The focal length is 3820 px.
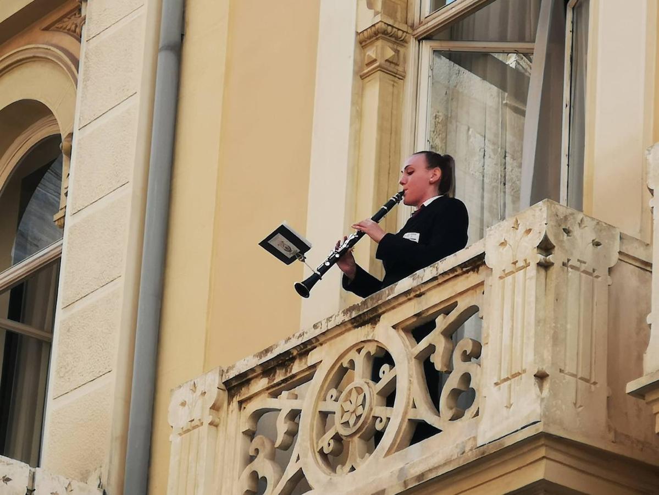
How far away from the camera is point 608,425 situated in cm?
1276

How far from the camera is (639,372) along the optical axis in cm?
1316

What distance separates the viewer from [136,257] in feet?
63.9

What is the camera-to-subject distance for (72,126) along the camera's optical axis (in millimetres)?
23687

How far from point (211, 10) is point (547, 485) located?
809 cm

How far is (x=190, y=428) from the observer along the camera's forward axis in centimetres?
1614

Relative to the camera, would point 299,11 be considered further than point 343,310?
Yes

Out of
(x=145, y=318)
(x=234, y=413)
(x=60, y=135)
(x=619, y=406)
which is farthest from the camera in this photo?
(x=60, y=135)

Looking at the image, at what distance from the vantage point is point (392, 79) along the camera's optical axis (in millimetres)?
17953

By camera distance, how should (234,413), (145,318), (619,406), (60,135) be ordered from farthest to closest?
(60,135)
(145,318)
(234,413)
(619,406)

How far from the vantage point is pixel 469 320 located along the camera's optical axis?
54.3ft

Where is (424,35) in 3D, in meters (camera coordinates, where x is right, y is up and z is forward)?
(0.45, 1.01, 18.12)

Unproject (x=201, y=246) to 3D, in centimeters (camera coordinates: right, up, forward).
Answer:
(-63, 0, 1892)

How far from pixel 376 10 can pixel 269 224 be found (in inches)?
44.8

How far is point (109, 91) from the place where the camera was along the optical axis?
2095 centimetres

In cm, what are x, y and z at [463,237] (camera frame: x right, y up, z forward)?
(53, 4, 1525)

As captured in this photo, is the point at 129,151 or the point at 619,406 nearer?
the point at 619,406

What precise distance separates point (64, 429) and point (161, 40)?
7.52 feet

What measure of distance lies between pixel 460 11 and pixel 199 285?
1993 mm

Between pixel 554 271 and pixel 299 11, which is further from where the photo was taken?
pixel 299 11

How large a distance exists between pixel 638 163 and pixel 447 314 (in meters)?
1.01

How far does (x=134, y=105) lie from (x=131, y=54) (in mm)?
569

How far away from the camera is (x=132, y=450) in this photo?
18.3m
